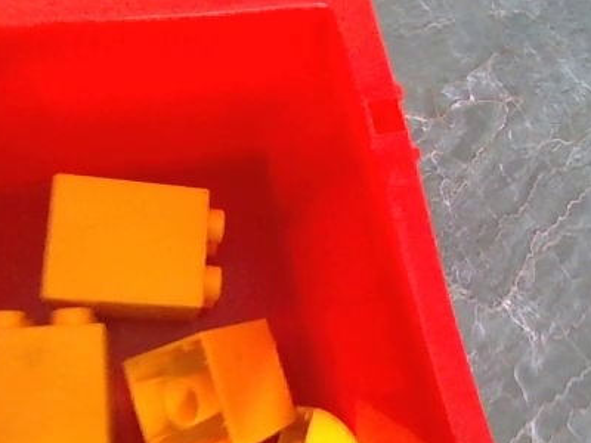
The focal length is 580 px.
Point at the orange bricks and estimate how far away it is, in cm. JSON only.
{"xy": [129, 245], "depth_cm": 14.3}
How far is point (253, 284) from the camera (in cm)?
18.2
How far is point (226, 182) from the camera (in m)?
0.181
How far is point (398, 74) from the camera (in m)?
0.211
